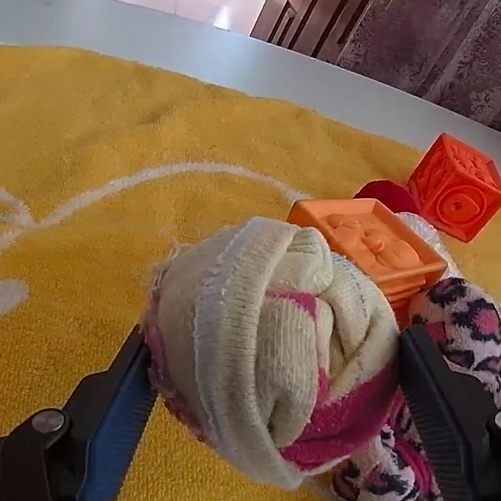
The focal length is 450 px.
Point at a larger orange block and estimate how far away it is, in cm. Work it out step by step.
Pixel: (375, 240)
Opposite edges: (321, 199), (422, 290)
Size in pixels = √((422 - 321)² + (290 - 199)²) = 136 px
True size ≈ 6.0 cm
Distance from the camera = focal length × true size / size in pixels = 450 × 6.0 / 136 = 19.9 cm
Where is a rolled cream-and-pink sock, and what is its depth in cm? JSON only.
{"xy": [273, 343], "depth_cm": 8.7}
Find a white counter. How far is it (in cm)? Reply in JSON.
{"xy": [96, 27], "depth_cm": 34.6}
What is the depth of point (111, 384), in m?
0.09
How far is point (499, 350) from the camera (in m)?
0.16
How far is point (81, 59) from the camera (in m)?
0.29
